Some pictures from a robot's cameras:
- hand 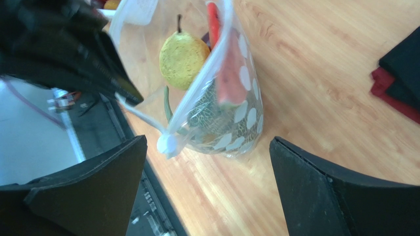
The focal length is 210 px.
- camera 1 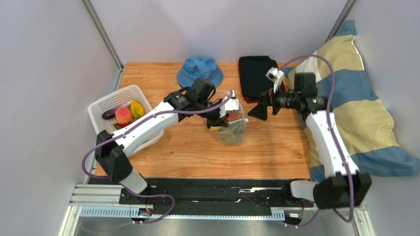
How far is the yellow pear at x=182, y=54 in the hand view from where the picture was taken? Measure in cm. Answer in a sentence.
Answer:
Looking through the camera, the yellow pear at x=182, y=54 in the hand view is about 26 cm away.
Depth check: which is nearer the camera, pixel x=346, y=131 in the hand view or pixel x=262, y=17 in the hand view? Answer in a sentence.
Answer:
In the comparison between pixel x=346, y=131 in the hand view and pixel x=262, y=17 in the hand view, the closer to the camera is pixel x=346, y=131 in the hand view.
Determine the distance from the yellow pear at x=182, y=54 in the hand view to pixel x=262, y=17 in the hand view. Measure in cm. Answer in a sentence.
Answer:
The estimated distance from pixel x=262, y=17 in the hand view to the yellow pear at x=182, y=54 in the hand view is 26 cm.
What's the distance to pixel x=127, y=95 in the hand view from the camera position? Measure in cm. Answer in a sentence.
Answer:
The depth of pixel x=127, y=95 in the hand view is 21 cm.
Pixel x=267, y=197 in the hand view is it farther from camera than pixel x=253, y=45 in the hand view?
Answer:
No.
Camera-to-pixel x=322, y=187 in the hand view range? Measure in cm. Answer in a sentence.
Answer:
The camera sees pixel x=322, y=187 in the hand view at a depth of 8 cm.
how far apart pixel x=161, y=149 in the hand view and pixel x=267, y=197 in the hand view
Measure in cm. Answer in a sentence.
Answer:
Going straight from pixel x=161, y=149 in the hand view to pixel x=267, y=197 in the hand view covers 26 cm.
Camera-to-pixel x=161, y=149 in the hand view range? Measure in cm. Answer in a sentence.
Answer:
Pixel x=161, y=149 in the hand view lies at roughly 18 cm from the camera.
